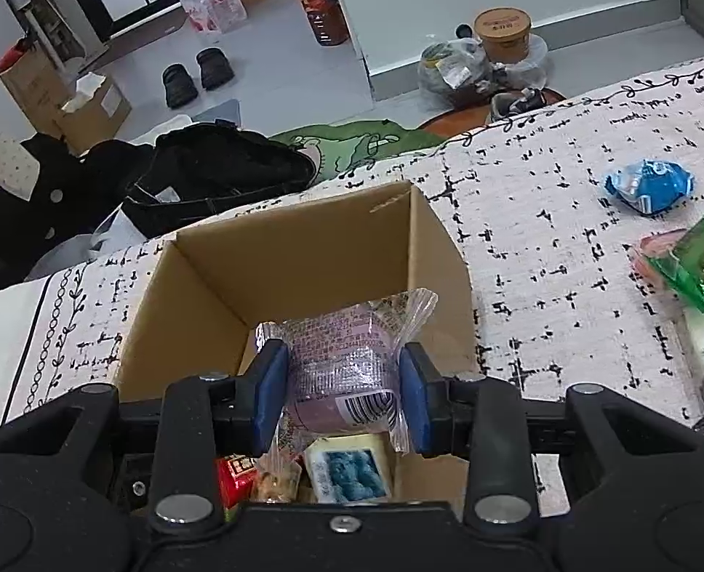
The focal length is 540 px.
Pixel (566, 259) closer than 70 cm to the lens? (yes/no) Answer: yes
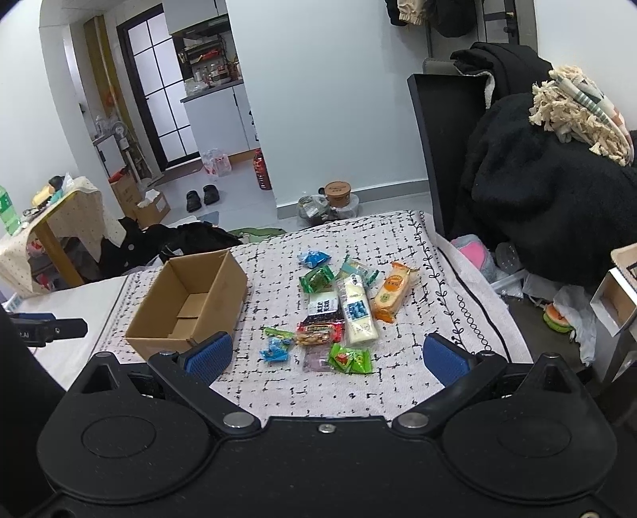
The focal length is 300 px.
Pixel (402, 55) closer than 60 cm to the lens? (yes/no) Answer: no
